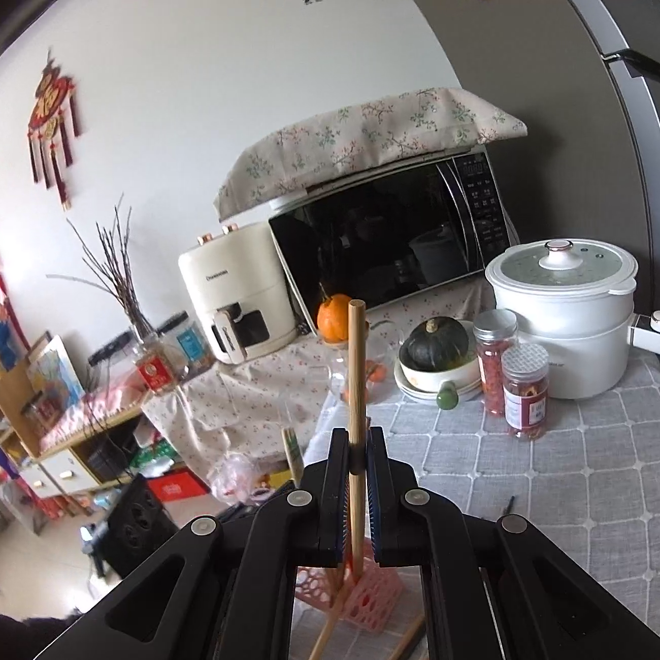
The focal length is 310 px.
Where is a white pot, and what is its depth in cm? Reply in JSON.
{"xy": [569, 292], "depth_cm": 28.7}
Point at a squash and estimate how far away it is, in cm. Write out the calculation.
Pixel: (332, 312)
Edge pixels: (330, 342), (335, 294)
Size in the image = √((335 - 330)² + (342 - 294)²) = 48 px
Actual size ≈ 7.7 cm
Depth = focal length · actual size / size in the image = 310 · 7.7 / 48 = 49.7 cm
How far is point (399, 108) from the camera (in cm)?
41.8
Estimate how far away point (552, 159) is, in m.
0.49
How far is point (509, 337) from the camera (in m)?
0.34
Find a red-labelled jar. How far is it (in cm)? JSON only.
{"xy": [496, 326], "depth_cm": 35.0}
